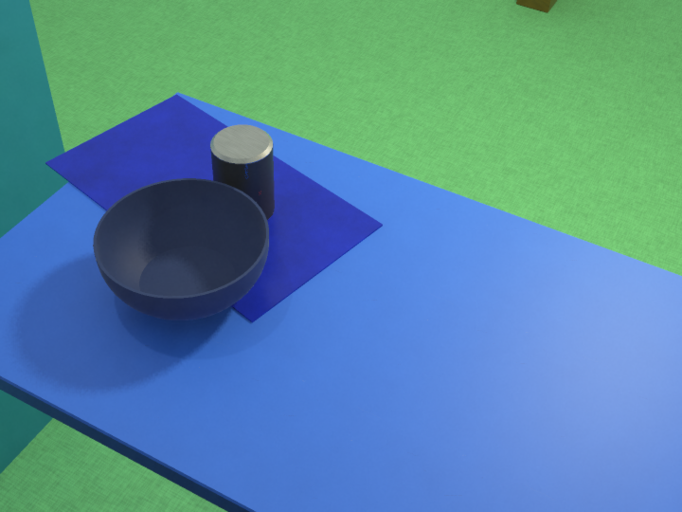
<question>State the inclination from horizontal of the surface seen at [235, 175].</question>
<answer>90°</answer>
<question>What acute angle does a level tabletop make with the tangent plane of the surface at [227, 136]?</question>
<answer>0°</answer>
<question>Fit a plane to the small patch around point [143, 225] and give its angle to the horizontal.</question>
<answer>59°</answer>
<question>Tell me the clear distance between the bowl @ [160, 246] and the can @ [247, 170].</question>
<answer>0.6cm</answer>
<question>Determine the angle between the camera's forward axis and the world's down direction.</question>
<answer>45°</answer>
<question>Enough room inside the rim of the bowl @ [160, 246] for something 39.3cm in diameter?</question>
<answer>no</answer>
